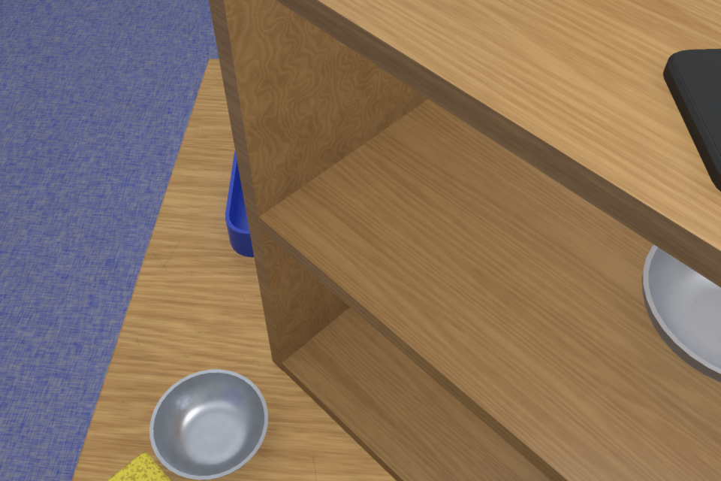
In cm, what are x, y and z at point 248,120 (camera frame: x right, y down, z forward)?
(-6.5, -6.9, 43.0)

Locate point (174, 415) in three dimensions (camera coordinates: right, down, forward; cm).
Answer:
(-15.5, 14.6, 62.1)

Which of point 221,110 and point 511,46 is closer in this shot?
point 511,46

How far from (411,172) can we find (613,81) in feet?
0.821

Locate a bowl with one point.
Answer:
(209,425)

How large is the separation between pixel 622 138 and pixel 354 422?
1.361 feet

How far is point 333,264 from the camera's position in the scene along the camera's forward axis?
0.471 meters

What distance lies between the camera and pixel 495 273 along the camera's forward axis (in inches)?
18.38

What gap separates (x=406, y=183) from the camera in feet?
1.685

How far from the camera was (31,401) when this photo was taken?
133.7 centimetres

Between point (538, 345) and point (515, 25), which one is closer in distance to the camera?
point (515, 25)

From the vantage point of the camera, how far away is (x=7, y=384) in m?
1.358

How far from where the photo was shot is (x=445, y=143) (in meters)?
0.539

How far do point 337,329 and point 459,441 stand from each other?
0.481ft

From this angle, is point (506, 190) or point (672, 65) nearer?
point (672, 65)

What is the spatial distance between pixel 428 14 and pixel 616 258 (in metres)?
0.243

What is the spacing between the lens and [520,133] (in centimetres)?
26.4

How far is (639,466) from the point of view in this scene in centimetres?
39.1
